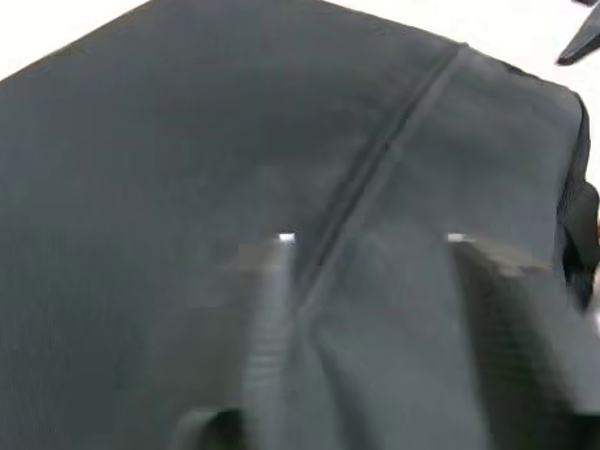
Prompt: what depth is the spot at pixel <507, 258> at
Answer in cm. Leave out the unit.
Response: 9

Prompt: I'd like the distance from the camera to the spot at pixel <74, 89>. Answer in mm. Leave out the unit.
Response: 269

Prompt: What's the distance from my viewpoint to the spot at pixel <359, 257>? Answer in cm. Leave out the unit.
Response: 20

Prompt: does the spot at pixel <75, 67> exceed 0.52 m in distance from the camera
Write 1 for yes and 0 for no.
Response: 0

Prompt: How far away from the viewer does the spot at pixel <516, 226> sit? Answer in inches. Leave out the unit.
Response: 9

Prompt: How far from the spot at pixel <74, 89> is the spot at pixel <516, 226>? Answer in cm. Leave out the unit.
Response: 23

